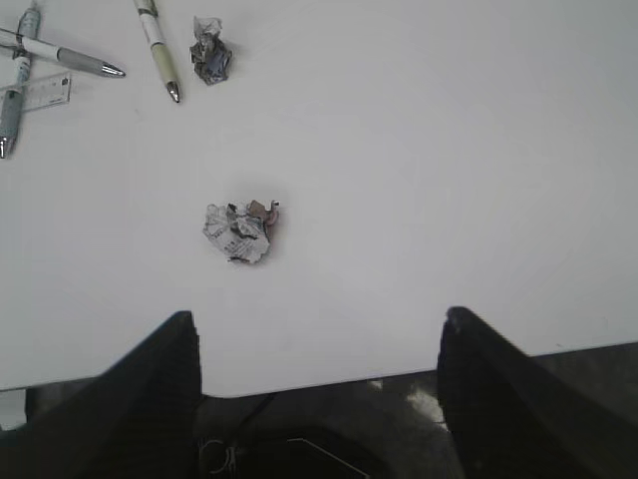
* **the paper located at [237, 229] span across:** 4.4 cm
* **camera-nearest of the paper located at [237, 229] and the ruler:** the paper
